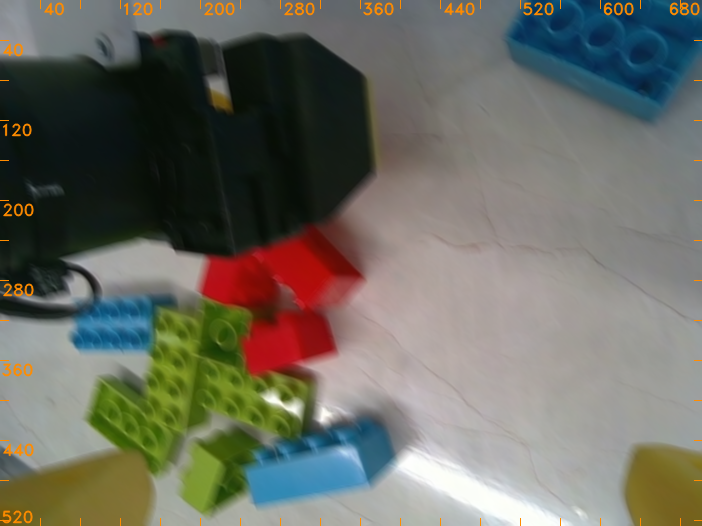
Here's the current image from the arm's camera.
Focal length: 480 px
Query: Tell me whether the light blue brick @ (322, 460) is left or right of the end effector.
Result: left
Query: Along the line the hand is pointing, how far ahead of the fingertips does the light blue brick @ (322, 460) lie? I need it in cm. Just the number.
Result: 8.7
